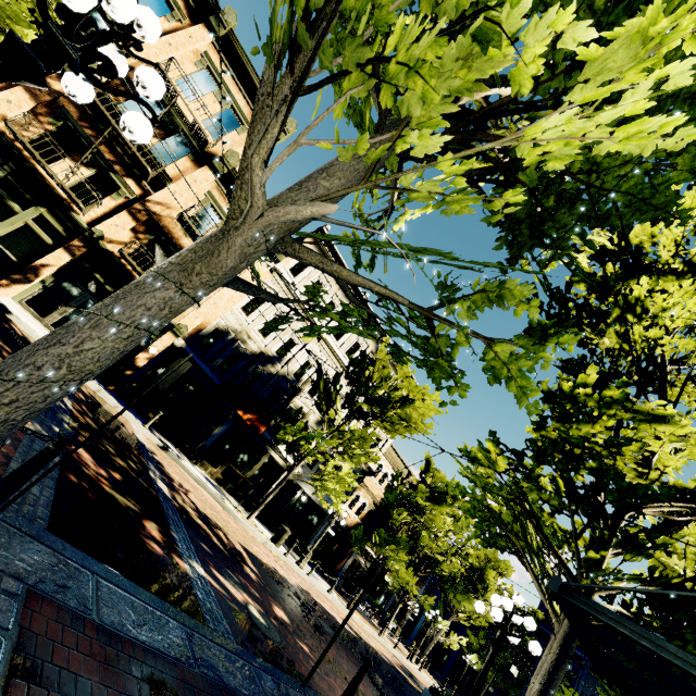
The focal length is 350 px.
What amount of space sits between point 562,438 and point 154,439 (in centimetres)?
1461

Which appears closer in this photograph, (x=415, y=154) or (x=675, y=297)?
(x=415, y=154)

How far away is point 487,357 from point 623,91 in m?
2.15

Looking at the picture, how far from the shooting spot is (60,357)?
1.79 metres

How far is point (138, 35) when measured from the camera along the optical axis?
9.82 ft

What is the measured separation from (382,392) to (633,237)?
38.2 feet

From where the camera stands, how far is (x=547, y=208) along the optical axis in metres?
3.27

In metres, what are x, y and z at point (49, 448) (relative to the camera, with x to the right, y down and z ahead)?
(-2.49, 0.84, 2.90)

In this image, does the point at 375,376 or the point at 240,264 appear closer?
the point at 240,264

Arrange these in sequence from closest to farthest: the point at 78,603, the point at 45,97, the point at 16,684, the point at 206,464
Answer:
the point at 16,684
the point at 78,603
the point at 45,97
the point at 206,464

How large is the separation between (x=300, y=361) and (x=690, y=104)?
20025 millimetres

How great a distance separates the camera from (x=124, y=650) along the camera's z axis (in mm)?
2914

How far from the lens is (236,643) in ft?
16.6

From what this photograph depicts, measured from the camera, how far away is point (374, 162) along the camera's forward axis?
1403 millimetres

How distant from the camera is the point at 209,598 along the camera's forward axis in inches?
220

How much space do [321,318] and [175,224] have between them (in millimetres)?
16337

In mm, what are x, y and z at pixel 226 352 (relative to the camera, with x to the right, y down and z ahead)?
(-6588, 266, 18906)

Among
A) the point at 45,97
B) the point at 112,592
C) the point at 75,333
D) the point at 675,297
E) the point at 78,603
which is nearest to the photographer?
the point at 75,333

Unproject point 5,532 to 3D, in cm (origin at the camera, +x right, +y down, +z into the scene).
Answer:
(-285, 154, 290)

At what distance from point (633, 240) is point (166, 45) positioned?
67.1 ft

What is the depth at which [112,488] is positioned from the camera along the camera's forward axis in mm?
6188

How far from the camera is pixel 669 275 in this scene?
961cm
